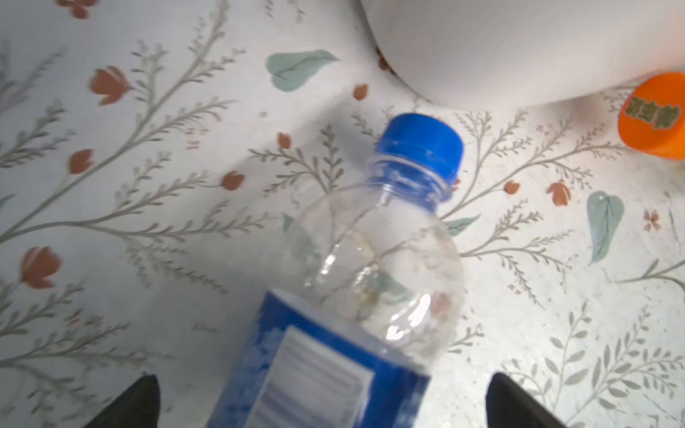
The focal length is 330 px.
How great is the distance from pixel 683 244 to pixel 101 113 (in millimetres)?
275

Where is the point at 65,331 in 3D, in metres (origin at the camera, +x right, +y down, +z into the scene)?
(-0.107, 0.042, 0.122)

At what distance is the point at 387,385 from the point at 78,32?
0.175 m

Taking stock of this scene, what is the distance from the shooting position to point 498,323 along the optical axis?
15.2cm

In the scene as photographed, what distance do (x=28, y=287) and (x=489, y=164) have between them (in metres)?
0.200

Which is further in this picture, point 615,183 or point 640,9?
point 615,183

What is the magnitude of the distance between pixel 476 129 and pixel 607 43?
0.067m

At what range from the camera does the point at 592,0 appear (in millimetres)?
78

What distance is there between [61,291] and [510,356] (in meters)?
0.188

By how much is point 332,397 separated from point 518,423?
4.4 centimetres

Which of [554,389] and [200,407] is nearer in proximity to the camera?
[200,407]

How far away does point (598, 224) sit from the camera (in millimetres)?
166

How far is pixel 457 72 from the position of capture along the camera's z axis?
120mm

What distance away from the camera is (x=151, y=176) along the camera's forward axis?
0.132 metres

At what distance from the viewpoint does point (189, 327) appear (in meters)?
0.130

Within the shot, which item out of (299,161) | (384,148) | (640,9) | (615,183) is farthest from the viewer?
(615,183)

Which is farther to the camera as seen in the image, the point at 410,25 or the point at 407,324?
the point at 410,25

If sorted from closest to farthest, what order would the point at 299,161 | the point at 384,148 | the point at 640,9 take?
the point at 640,9, the point at 384,148, the point at 299,161

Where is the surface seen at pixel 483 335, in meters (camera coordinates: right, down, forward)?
(0.061, 0.050, 0.151)

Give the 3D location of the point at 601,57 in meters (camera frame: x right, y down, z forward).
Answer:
(0.077, -0.044, 0.103)

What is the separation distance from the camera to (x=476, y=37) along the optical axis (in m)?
0.101

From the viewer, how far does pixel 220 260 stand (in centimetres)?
13.4

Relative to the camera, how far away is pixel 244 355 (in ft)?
0.318
